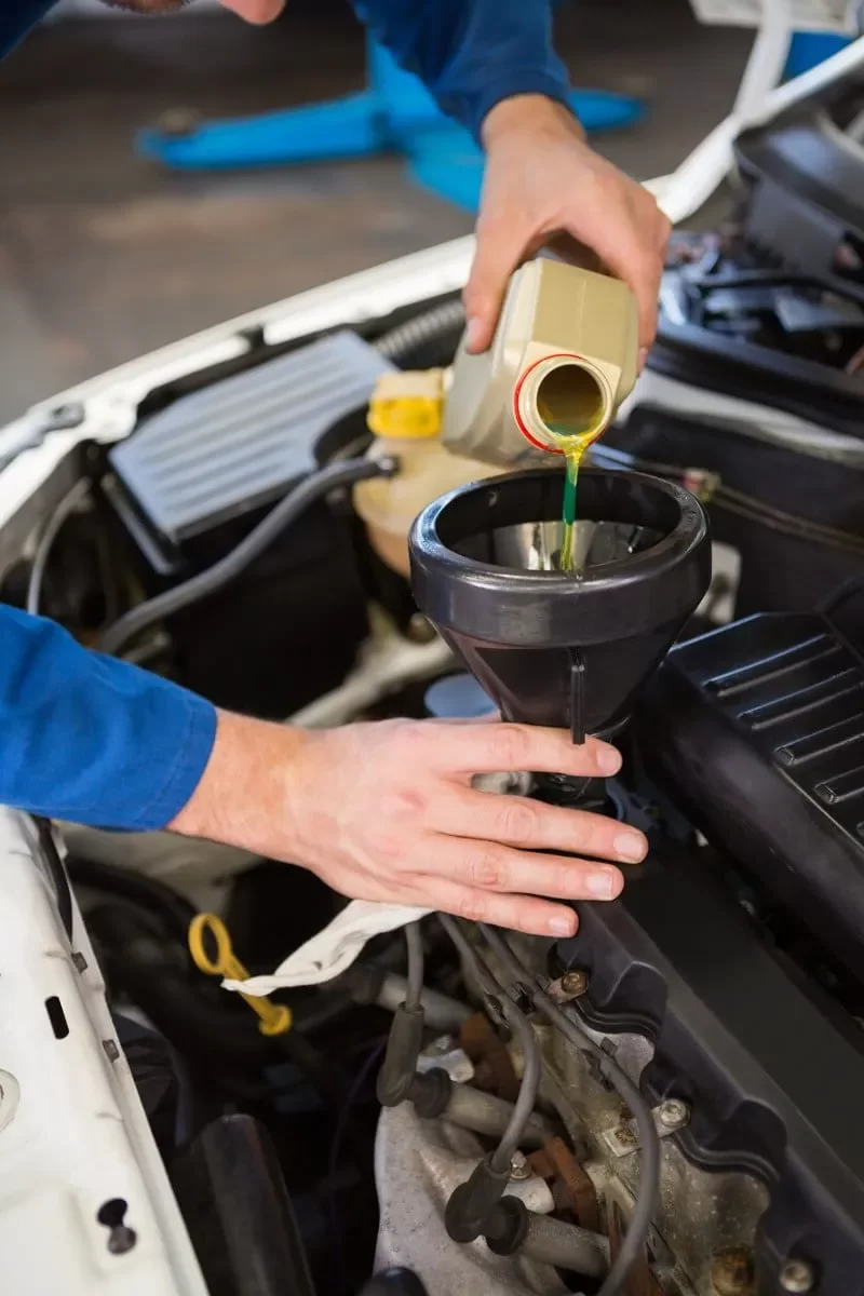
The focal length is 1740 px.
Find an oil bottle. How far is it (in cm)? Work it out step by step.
Location: (547, 374)
Endpoints: (508, 467), (591, 270)
Size in the image = √((591 - 508)² + (467 - 270)²) = 214 px
True size ≈ 11.4 cm
Depth = focal length × true size / size in the image = 1740 × 11.4 / 214 = 92.7 cm
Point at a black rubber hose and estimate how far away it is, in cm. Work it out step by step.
Location: (244, 550)
Endpoints: (102, 650), (391, 459)
Size in the image = √((391 - 102)² + (650 - 459)²) = 346 px
True size ≈ 22.2 cm
Depth = focal length × true size / size in the image = 1740 × 22.2 / 346 = 111.6 cm
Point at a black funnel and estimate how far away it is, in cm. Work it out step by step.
Location: (558, 610)
Endpoints: (416, 592), (706, 584)
Size in the image = √((706 - 416)² + (592 - 584)²) = 290 px
True size ≈ 13.5 cm
Depth = focal length × true size / size in the image = 1740 × 13.5 / 290 = 81.0 cm
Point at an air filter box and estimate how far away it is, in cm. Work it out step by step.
Location: (227, 498)
Endpoints: (251, 711), (258, 365)
Size in the image = √((258 - 251)² + (711 - 365)²) = 346 px
True size ≈ 23.2 cm
Depth = focal length × true size / size in the image = 1740 × 23.2 / 346 = 116.7 cm
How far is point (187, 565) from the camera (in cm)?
114.8
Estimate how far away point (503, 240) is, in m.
1.006
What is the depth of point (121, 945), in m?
1.036
